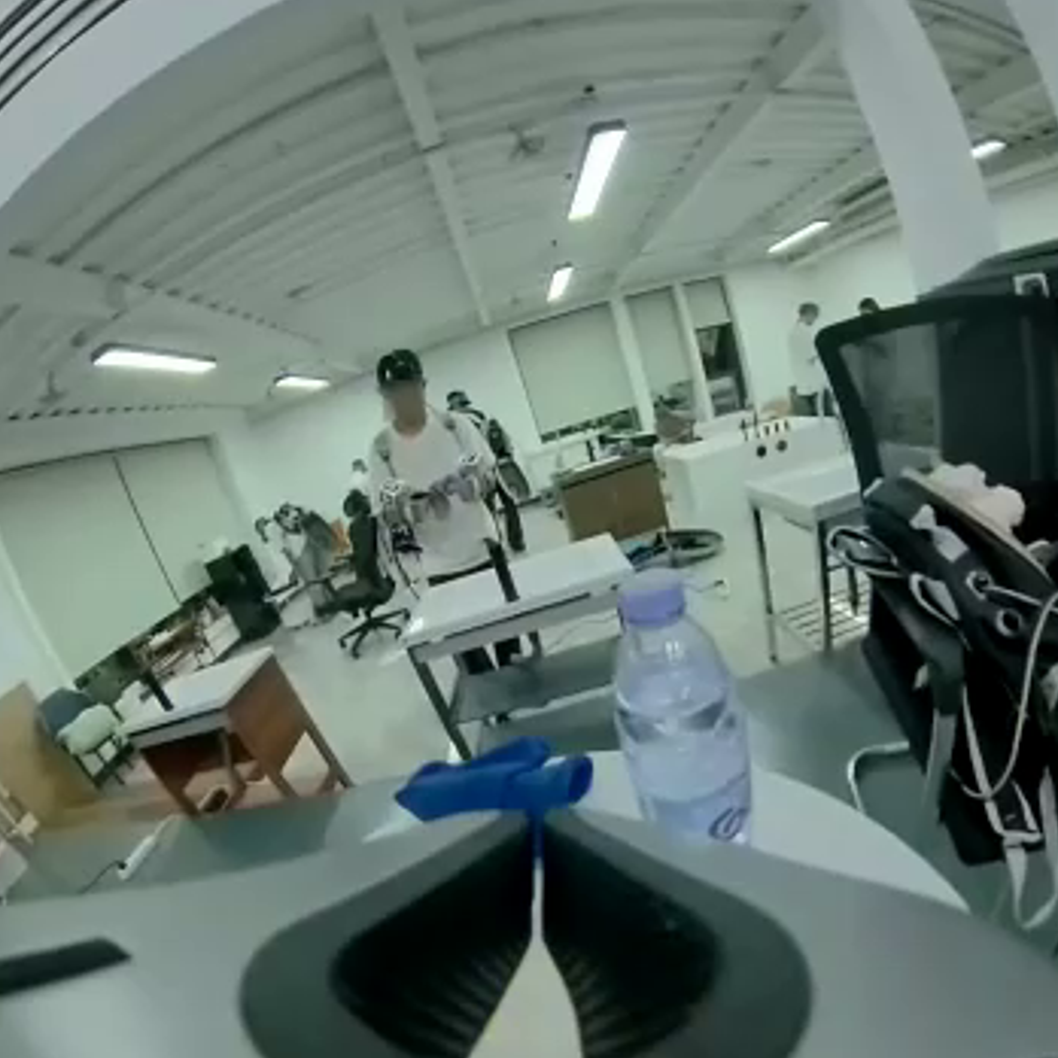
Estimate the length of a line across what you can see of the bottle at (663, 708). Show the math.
Real size ≈ 5.9 cm
Opposite edges: (615, 713), (733, 701)
Size in the image = √((733 - 615)² + (713 - 701)²) = 119 px
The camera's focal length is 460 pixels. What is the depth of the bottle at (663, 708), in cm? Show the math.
Depth = focal length · real size / size in the image = 460 · 5.9 / 119 = 22.8 cm
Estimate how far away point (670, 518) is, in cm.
415.8
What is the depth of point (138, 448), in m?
3.795
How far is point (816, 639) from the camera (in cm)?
148.7
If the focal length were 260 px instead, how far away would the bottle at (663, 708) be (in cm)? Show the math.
Depth = focal length · real size / size in the image = 260 · 5.9 / 119 = 12.9 cm
